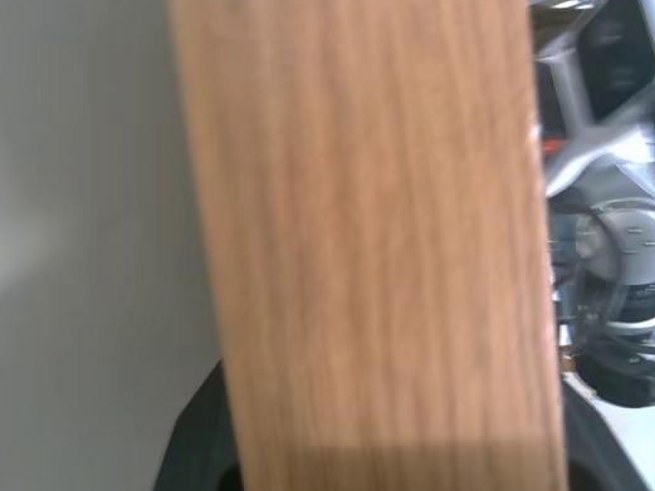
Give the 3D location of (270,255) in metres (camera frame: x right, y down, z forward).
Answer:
(-0.006, 0.001, 0.055)

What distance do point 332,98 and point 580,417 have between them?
0.191ft

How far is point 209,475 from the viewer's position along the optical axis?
0.063 m

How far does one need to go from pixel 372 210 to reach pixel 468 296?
0.56 inches

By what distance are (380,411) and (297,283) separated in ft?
0.056

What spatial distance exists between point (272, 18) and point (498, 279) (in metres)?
0.038

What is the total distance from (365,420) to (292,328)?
13mm

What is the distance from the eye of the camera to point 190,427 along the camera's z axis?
69mm

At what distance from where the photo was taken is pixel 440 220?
5.5cm

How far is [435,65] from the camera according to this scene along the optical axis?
54mm

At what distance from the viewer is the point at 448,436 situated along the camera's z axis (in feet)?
0.179

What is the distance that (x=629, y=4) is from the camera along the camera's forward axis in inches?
6.45

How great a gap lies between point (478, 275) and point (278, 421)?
0.028 metres

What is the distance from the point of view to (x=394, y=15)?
0.177 feet

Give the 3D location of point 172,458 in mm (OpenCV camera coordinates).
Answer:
(-21, 29, 65)

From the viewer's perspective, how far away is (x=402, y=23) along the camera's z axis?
0.054 meters

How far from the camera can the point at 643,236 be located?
244mm

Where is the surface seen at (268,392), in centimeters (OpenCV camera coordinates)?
(-0.7, 1.7, 5.5)
